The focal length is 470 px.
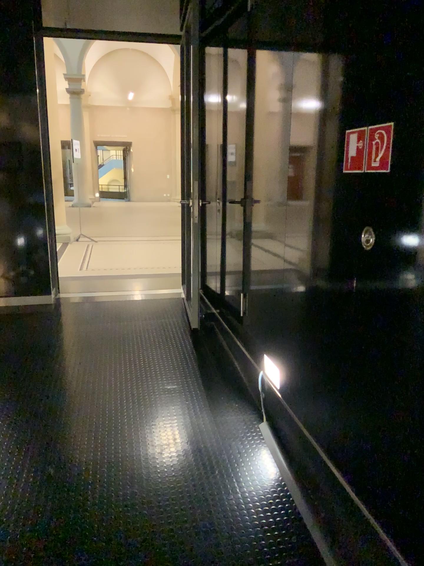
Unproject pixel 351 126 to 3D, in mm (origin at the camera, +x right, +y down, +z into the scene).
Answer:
(506, -545, 1695)

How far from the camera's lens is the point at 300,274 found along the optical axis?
2.22 meters

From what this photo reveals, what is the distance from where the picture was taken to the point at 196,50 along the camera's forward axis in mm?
3984

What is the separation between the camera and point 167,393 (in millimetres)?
3018

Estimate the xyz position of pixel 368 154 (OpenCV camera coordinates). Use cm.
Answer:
(53, -41, 158)

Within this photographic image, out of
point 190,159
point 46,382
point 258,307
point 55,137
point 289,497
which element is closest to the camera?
point 289,497

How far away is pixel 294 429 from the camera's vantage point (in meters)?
2.40

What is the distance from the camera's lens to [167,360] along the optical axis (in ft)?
11.6

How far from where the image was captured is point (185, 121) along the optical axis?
4.12 meters

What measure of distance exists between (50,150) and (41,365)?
2.38m

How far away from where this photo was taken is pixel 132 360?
11.5ft

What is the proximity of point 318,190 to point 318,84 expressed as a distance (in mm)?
427

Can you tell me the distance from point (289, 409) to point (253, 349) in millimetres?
597

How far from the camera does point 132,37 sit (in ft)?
14.6

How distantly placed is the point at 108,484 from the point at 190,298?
92.7 inches

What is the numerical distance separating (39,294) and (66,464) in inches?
110

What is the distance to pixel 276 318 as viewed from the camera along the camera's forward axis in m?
2.55

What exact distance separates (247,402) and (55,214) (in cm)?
298

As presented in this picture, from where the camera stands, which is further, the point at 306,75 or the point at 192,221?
the point at 192,221

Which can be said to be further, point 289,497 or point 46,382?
point 46,382

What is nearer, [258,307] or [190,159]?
[258,307]

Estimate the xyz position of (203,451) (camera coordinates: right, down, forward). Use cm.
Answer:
(-4, 91, 244)

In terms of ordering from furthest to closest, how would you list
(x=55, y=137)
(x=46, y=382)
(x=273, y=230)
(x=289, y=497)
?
(x=55, y=137) > (x=46, y=382) > (x=273, y=230) > (x=289, y=497)
